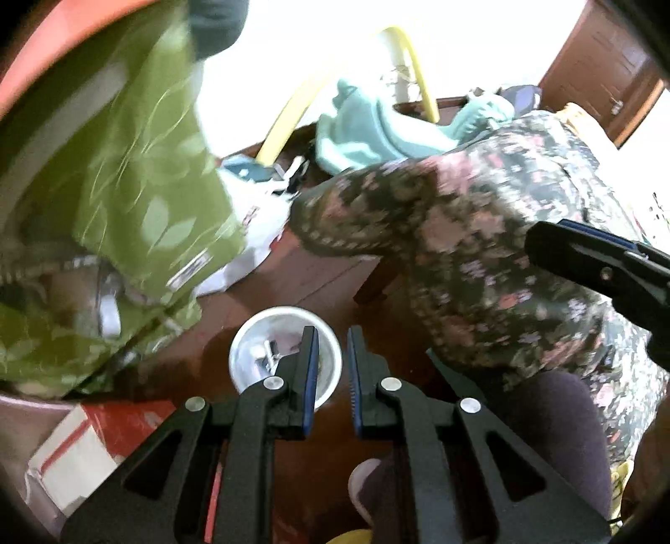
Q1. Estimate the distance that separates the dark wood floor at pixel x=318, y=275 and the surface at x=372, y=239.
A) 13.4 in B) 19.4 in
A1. A

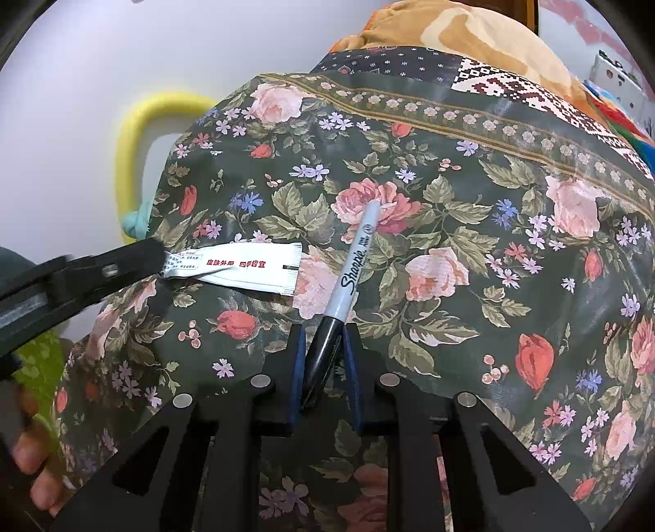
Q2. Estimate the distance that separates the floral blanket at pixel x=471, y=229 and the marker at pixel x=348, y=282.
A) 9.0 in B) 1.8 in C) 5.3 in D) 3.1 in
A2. D

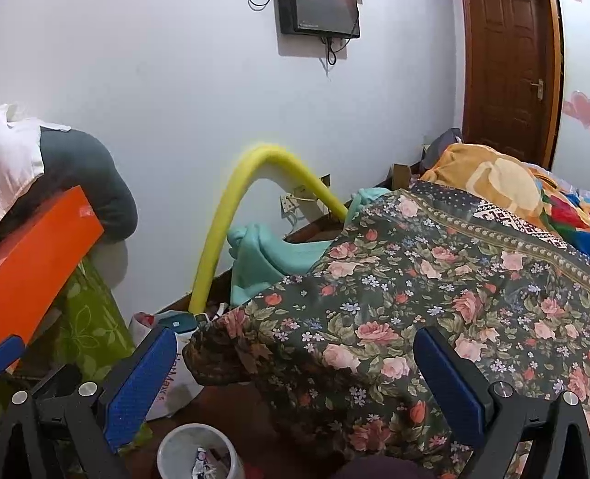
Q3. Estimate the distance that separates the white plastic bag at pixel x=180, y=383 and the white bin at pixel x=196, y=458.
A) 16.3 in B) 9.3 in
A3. B

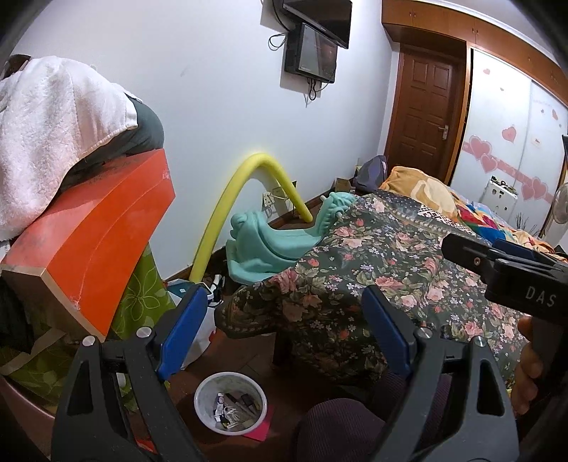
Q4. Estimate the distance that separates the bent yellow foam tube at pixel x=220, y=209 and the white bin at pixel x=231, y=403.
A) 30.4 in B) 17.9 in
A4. A

